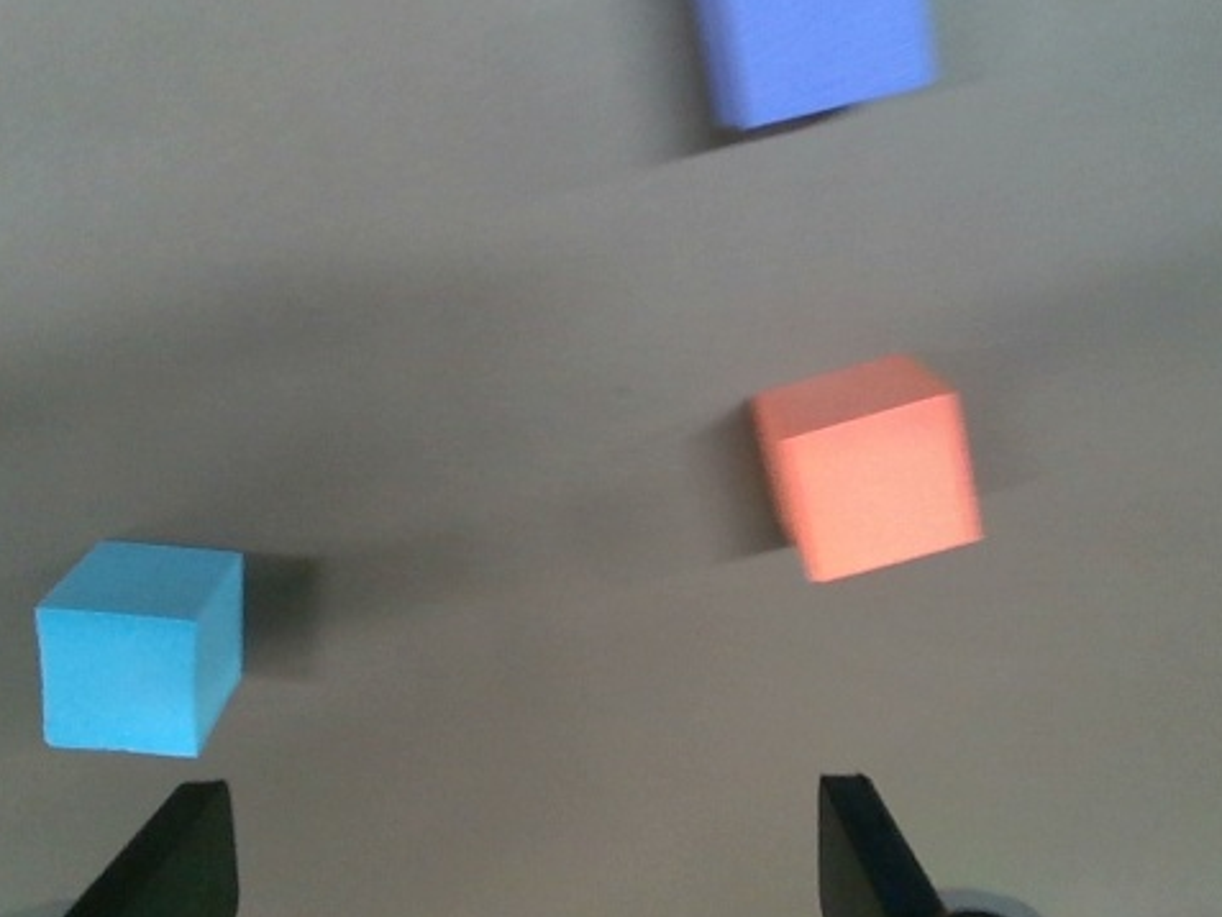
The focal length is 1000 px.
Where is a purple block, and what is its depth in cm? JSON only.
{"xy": [810, 3], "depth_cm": 29.9}
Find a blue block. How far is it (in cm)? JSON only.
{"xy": [139, 649], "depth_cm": 36.4}
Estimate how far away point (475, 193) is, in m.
0.376
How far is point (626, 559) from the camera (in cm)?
42.9
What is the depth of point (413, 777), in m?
0.461
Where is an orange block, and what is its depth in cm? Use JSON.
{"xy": [867, 470], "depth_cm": 35.5}
